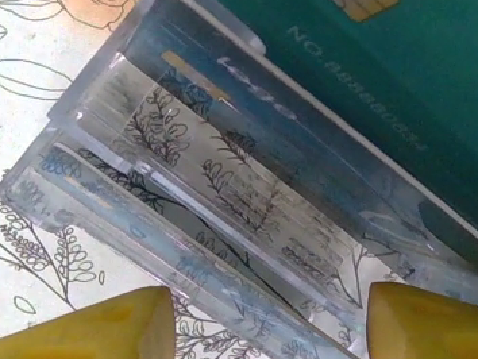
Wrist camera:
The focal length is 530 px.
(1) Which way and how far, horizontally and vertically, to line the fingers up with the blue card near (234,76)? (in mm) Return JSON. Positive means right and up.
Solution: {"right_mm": -5, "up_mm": 46}
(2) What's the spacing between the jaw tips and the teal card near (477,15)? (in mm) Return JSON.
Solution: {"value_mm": 66}
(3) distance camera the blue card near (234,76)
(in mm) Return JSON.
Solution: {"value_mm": 71}
